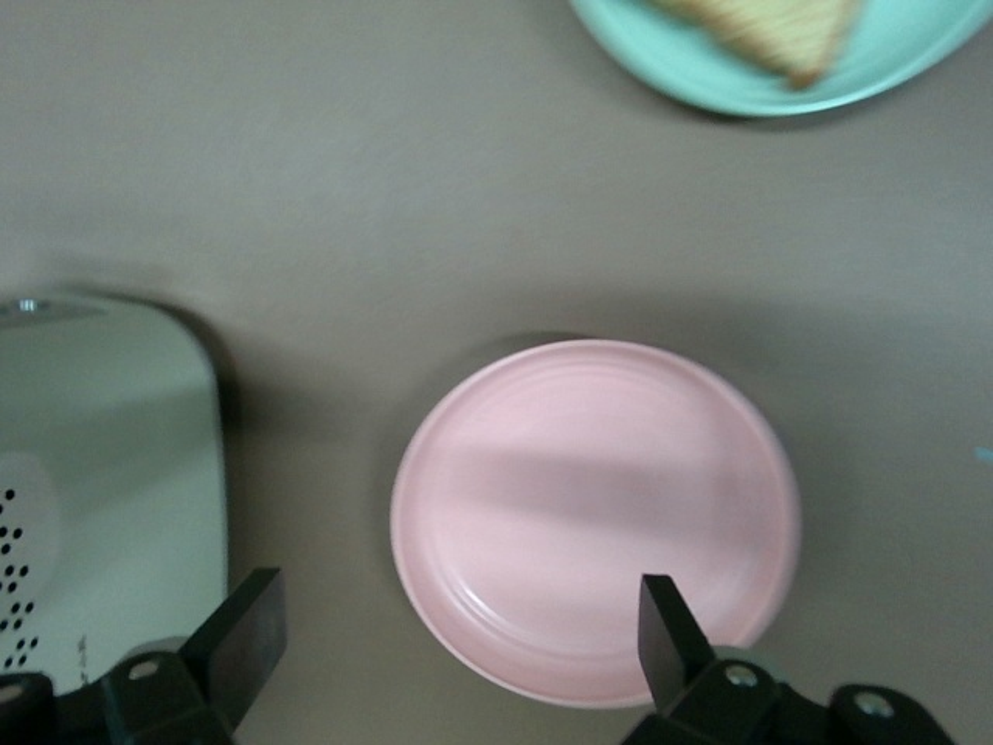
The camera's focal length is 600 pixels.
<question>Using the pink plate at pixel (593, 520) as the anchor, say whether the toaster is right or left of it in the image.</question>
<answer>left</answer>
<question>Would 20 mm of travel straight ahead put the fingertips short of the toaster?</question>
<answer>yes</answer>
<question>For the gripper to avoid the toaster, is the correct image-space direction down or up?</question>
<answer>down</answer>
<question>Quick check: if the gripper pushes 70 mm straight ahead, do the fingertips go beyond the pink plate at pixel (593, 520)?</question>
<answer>no</answer>
